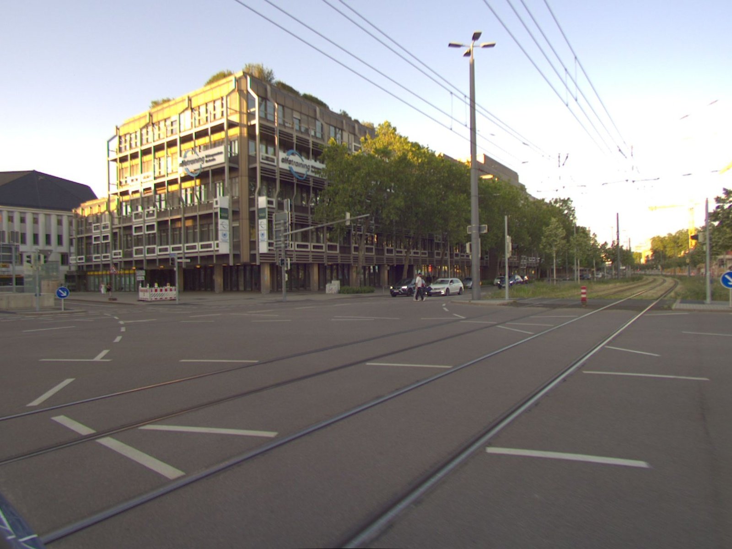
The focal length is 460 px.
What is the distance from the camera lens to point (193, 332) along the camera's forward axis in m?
13.5

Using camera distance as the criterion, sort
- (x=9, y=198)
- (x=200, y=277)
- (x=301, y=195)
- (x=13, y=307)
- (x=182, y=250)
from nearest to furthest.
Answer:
(x=13, y=307), (x=182, y=250), (x=301, y=195), (x=200, y=277), (x=9, y=198)

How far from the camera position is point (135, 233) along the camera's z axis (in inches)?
2117

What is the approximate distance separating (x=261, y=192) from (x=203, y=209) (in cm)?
635

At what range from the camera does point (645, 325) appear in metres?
13.5

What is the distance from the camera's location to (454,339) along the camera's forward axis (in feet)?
36.5

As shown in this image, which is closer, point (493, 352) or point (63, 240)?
point (493, 352)

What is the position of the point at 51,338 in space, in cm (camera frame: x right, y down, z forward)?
(-893, 177, 1267)

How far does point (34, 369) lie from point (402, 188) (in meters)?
41.7

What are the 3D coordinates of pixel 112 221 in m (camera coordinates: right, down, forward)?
(-31.15, -6.37, 55.06)

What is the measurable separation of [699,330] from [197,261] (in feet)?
136

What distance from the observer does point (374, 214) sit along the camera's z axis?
169ft

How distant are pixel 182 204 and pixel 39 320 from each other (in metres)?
28.5

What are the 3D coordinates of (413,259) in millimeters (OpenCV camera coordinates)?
(7049, -2126, 67933)

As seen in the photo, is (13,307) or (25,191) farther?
(25,191)

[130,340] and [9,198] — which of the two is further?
[9,198]

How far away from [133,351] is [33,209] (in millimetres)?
80789

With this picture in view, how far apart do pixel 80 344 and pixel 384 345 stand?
759cm

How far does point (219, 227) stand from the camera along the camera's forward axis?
135 feet

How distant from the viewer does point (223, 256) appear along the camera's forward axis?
44511mm

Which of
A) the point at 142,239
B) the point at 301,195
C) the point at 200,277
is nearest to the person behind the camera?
the point at 301,195

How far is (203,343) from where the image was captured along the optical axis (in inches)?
429

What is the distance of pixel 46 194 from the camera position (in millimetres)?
75068
